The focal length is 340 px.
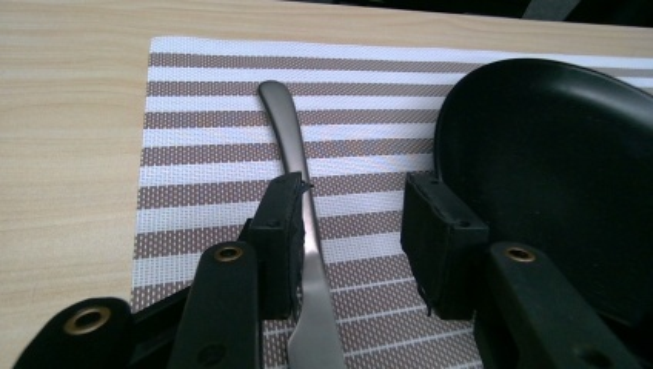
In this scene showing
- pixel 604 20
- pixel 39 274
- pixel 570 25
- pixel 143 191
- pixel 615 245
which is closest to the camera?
pixel 39 274

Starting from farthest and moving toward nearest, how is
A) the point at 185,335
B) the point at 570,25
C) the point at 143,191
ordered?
the point at 570,25 > the point at 143,191 > the point at 185,335

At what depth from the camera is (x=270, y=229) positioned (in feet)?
0.251

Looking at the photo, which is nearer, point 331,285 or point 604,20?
point 331,285

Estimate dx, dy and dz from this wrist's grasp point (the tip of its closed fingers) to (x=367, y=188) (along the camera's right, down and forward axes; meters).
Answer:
(0.012, -0.006, 0.061)

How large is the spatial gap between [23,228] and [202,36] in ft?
0.466

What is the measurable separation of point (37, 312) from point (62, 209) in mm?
42

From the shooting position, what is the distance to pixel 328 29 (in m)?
0.236

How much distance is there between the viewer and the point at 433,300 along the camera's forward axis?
0.265 ft

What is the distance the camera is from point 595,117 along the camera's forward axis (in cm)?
21.8

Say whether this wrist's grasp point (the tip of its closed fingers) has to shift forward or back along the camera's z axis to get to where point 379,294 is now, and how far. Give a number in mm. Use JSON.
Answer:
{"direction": "forward", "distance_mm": 34}

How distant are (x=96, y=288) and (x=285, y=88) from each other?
13.2 cm

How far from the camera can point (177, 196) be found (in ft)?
0.506

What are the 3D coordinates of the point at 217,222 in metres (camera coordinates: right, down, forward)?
(-0.049, 0.017, 0.152)

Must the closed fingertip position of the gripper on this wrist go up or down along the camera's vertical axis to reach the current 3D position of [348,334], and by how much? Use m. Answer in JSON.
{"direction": "down", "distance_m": 0.054}

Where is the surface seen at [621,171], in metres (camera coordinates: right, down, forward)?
(0.180, -0.008, 0.203)

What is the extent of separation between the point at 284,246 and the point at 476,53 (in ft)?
0.809

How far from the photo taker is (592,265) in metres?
0.169

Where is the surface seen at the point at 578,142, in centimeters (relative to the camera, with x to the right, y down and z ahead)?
(15.8, -2.7, 20.8)

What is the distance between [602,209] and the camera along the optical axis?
0.616ft

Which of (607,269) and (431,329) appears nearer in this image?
(431,329)

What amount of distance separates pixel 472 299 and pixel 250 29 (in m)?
0.212

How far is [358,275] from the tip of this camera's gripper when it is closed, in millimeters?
50

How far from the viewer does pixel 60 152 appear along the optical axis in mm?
155

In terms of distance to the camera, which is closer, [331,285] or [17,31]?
[331,285]

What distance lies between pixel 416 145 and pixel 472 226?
0.420ft

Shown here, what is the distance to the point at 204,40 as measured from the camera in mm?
209
